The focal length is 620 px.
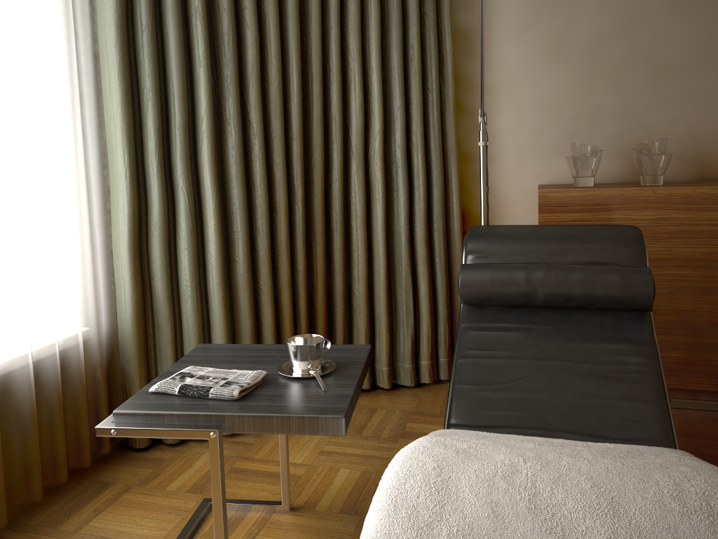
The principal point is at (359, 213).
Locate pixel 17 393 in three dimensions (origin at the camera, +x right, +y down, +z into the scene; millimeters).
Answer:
(-1026, 540, 1862)

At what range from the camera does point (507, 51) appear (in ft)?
9.75

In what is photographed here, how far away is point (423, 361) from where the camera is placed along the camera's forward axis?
2818mm

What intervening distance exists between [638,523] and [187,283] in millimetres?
1743

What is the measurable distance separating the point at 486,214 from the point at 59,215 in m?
1.51

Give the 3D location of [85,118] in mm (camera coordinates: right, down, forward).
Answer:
(-932, -325, 2108)

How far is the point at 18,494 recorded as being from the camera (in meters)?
1.88

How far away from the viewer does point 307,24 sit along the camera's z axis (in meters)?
2.53

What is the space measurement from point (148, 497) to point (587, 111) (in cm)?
241

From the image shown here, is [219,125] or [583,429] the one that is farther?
[219,125]

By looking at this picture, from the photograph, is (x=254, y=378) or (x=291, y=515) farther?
(x=291, y=515)

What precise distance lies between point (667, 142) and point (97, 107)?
2236 millimetres

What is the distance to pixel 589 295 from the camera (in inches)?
71.6

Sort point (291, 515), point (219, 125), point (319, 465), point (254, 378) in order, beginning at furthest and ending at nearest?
1. point (219, 125)
2. point (319, 465)
3. point (291, 515)
4. point (254, 378)

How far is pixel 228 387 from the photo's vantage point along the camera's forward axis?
1.40 metres

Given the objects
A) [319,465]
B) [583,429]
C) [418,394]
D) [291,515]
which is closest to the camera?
[583,429]

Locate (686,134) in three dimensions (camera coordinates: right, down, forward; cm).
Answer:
(147, -36, 279)

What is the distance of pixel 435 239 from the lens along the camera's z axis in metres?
2.83

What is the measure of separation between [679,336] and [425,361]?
1047mm

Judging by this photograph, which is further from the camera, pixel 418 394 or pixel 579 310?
pixel 418 394

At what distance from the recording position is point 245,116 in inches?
94.8

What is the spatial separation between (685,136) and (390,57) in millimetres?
1375

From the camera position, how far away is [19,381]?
1.86 m
